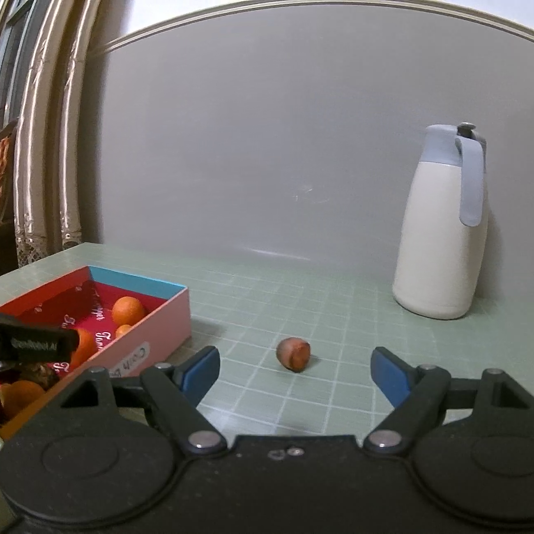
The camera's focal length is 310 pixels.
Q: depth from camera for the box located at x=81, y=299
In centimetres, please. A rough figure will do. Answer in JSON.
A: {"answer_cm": 32}
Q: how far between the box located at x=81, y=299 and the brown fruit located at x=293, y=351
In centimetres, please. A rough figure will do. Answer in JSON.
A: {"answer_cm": 28}
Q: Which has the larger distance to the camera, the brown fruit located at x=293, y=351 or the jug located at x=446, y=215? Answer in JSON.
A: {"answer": "jug"}
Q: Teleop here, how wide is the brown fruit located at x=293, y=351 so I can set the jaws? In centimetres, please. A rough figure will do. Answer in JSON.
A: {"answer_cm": 3}
